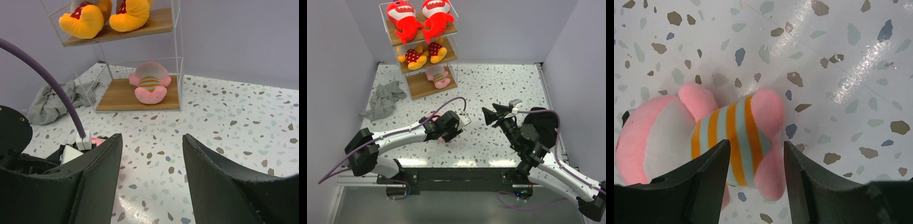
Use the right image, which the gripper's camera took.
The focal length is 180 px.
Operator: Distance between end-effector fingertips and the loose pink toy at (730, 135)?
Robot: 1.0 inches
